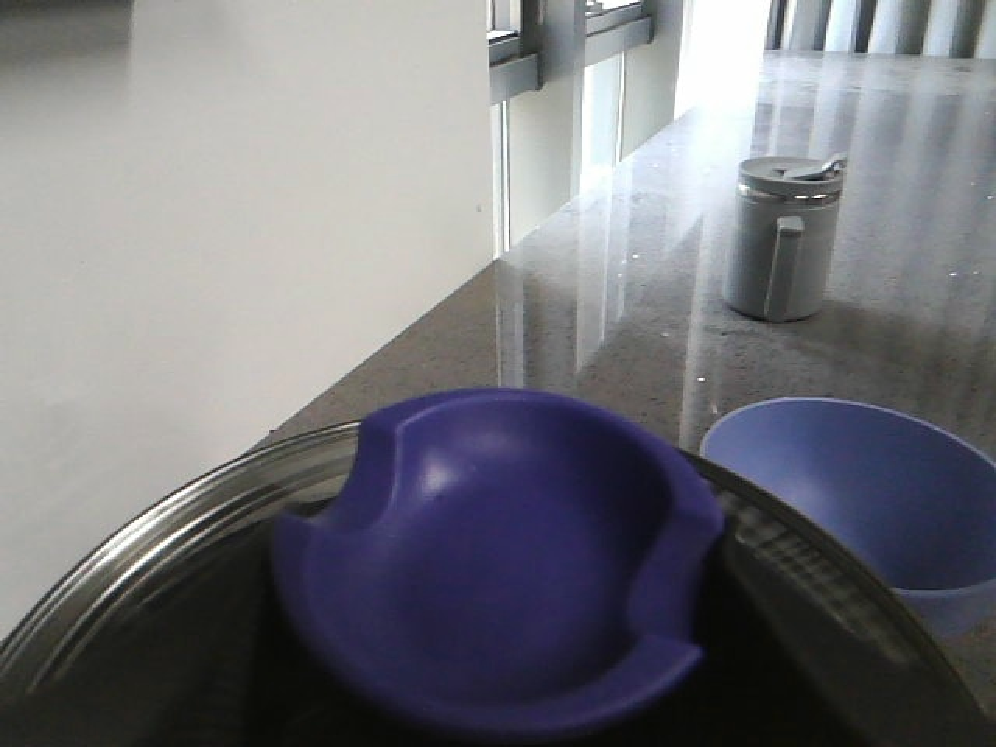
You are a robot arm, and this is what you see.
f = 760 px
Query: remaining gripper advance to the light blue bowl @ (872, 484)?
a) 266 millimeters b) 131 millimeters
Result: a
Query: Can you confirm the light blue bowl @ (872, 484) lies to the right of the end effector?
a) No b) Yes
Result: b
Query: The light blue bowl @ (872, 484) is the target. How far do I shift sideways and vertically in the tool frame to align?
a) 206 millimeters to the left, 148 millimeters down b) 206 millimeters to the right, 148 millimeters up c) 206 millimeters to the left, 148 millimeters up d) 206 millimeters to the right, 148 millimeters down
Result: d
